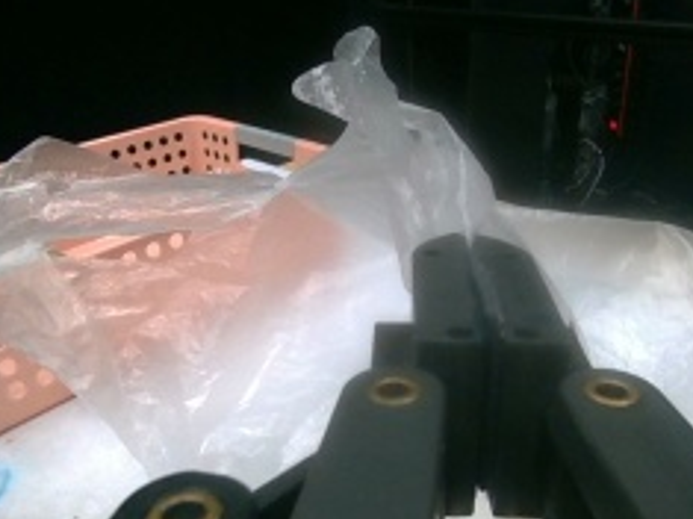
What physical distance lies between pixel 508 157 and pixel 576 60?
41.9 centimetres

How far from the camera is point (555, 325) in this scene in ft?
0.262

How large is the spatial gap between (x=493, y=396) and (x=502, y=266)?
26 millimetres

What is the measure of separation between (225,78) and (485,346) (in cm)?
143.6

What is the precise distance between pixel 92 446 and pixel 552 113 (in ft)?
5.476

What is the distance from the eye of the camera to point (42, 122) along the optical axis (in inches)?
45.57

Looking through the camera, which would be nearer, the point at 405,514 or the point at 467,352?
the point at 405,514

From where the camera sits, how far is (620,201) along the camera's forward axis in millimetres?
1893

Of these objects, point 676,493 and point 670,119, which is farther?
point 670,119

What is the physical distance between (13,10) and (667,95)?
1549 millimetres

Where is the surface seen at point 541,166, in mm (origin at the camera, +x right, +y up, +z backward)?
(552, 263, -1771)

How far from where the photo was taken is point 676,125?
1694 mm

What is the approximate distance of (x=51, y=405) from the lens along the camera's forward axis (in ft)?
1.194

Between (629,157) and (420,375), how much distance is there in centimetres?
200.2

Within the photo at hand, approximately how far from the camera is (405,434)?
0.064m

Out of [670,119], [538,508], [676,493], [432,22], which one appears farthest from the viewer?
[670,119]

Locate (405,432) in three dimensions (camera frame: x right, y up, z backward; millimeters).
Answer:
(6, -18, -65)

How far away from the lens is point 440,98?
1.595 meters

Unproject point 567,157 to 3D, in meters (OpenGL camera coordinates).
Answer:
(0.659, 0.303, -1.854)

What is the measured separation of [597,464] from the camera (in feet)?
0.196

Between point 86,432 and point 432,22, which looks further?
point 432,22

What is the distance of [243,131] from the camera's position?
1.803 feet

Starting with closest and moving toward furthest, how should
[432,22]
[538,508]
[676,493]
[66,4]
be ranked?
[676,493], [538,508], [66,4], [432,22]
